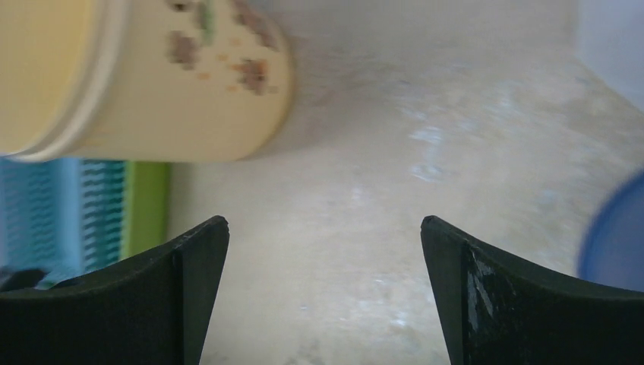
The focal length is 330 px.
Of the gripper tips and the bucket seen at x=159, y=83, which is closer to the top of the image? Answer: The bucket seen at x=159, y=83.
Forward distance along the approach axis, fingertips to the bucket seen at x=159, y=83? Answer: About 13.8 cm.
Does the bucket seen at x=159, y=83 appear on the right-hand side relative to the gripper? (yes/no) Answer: No.
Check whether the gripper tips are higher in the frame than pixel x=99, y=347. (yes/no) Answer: Yes.
